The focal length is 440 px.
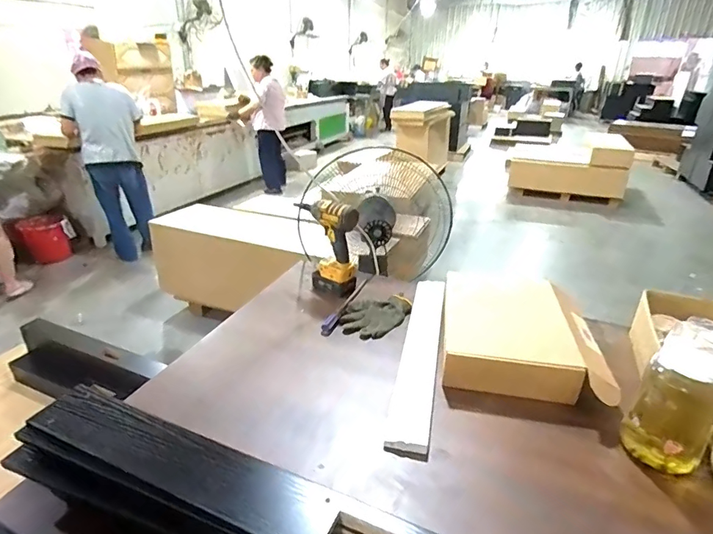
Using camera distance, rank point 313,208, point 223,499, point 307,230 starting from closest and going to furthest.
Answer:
point 223,499, point 313,208, point 307,230

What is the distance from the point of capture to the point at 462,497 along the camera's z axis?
667 mm

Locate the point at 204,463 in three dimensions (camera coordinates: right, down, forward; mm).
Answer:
(-199, 259, 574)

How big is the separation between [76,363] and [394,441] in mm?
1630

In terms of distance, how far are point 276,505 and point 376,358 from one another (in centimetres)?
45.2

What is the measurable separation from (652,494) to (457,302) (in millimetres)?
511

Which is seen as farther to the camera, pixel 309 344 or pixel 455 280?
pixel 455 280

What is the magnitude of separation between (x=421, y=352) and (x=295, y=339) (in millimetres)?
287

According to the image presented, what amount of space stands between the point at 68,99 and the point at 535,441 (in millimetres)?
2531

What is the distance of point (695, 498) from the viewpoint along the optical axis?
0.661 metres

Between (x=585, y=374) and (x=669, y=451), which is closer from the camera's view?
(x=669, y=451)

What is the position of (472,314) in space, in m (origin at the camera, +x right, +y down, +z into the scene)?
(0.265, 0.110, 1.000)

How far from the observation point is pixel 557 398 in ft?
2.649

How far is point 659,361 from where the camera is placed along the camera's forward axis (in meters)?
0.678

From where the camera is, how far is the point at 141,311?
8.126ft

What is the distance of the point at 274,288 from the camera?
46.36 inches

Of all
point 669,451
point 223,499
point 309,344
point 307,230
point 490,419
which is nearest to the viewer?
point 223,499

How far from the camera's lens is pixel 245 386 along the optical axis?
84.1 cm

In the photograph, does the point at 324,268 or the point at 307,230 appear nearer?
the point at 324,268

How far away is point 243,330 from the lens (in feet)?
3.316

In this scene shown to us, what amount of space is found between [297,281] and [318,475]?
616mm

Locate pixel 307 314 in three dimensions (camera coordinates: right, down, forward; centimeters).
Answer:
(-12.2, 12.0, 109.7)

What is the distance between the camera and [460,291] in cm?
109.0
